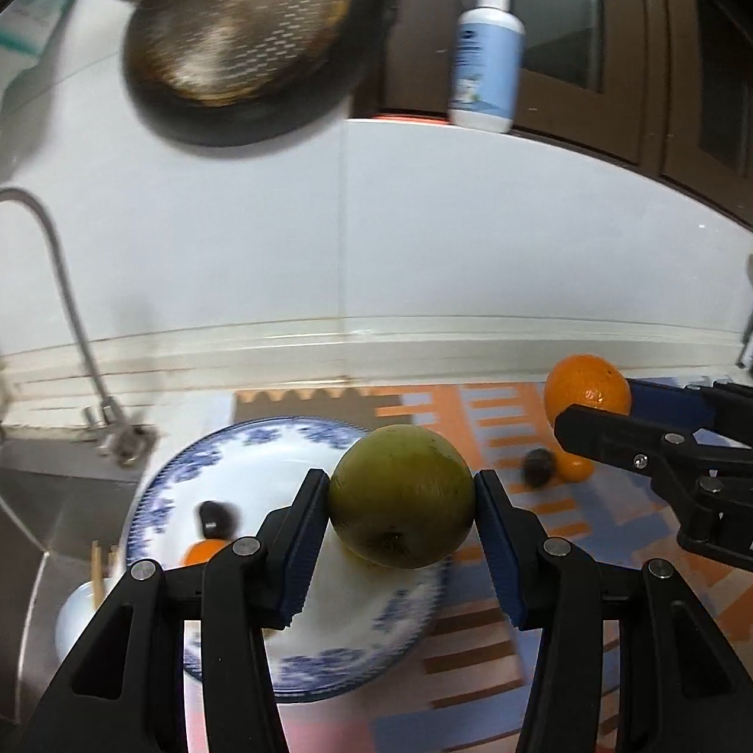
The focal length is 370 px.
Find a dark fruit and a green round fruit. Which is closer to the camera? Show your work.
Dark fruit: at (539, 467), depth ≈ 25.3 cm
Green round fruit: at (401, 495), depth ≈ 10.0 cm
Depths: 10.0 < 25.3
Closer to the camera: green round fruit
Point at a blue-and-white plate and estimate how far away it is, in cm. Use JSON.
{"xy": [263, 442], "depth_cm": 27.5}
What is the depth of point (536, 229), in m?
0.315
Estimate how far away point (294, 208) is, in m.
0.273
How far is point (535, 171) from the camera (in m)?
0.279
